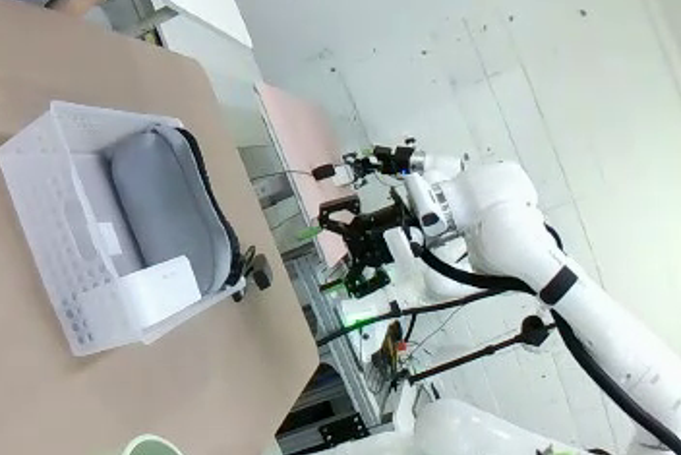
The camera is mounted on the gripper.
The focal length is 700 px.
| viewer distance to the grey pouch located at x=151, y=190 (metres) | 0.735 |
